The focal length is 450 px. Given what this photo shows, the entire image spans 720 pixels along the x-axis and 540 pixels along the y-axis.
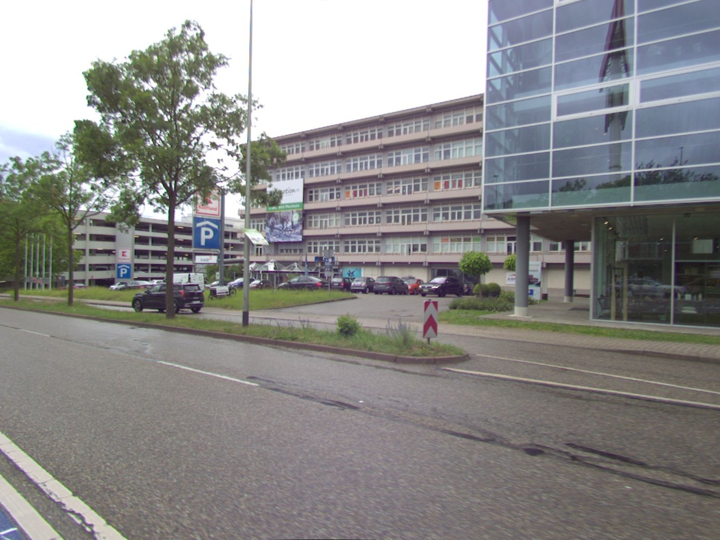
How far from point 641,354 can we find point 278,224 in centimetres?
7051

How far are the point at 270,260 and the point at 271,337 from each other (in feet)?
225

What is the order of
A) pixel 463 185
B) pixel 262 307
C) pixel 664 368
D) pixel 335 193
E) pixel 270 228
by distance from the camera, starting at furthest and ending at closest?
pixel 270 228 > pixel 335 193 > pixel 463 185 > pixel 262 307 > pixel 664 368

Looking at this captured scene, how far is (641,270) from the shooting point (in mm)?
27827

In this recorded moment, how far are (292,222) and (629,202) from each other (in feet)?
209

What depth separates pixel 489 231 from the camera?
2351 inches

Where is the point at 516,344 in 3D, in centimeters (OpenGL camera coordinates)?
(401, -187, -1189)

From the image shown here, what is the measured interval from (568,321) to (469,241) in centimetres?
4490

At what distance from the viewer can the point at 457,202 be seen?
62056 mm

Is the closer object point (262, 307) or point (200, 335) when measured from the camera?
point (200, 335)

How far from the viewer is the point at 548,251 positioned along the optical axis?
56.3m

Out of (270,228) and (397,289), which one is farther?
(270,228)

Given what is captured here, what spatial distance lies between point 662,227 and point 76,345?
24.0m

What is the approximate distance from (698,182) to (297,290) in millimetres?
21510

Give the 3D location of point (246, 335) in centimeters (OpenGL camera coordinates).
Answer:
(-311, -173, -1211)

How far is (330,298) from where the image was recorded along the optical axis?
2788cm

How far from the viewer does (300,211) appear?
7490 centimetres

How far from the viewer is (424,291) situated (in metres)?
35.5

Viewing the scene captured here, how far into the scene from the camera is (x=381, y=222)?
6834cm

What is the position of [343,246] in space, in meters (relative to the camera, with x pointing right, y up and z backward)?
(-2.82, 3.71, -71.95)

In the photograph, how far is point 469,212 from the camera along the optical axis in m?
64.3

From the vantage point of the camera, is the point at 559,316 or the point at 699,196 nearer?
the point at 699,196

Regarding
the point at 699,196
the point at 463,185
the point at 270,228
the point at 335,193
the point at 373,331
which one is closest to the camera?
the point at 373,331
